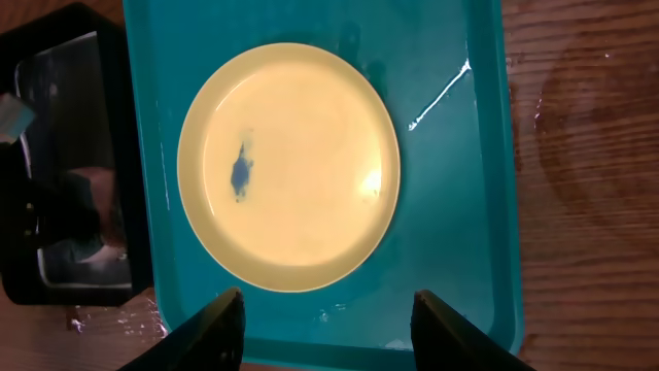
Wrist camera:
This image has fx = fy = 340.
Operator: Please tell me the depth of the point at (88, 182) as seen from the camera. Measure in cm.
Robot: 33.8
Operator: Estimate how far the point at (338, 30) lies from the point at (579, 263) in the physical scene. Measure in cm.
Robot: 22.6
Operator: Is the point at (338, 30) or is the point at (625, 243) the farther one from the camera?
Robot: point at (338, 30)
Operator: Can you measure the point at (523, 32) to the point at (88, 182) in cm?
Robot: 40.2
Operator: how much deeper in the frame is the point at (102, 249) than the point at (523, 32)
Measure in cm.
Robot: 12.7
